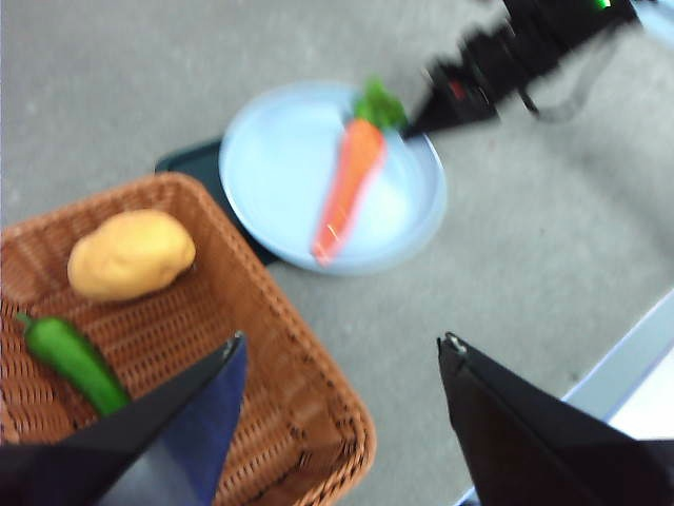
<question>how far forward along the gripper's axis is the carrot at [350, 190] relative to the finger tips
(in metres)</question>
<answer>0.366</answer>
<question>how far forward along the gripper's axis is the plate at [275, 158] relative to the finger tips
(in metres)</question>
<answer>0.409</answer>
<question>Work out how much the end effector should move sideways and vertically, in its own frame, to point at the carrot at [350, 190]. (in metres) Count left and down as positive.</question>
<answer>-0.005, 0.039</answer>
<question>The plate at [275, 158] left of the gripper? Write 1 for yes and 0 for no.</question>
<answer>1</answer>
